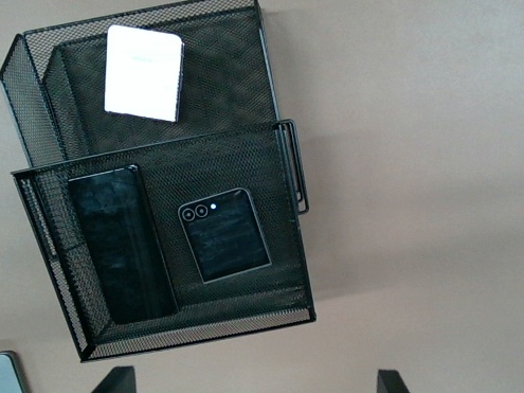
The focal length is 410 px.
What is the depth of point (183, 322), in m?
0.438
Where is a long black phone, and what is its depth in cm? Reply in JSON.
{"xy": [120, 245], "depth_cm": 40.0}
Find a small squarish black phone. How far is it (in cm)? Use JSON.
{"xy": [224, 234], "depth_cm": 40.5}
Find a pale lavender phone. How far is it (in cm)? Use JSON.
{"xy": [143, 71], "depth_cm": 41.5}
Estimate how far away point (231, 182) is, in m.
0.398
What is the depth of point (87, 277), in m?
0.448
